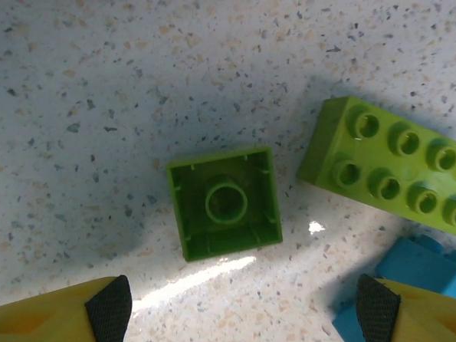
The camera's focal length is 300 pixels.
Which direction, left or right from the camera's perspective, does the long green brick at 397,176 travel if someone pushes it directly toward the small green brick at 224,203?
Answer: Left.
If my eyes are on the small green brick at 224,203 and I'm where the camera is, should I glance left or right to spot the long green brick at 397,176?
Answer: Right.
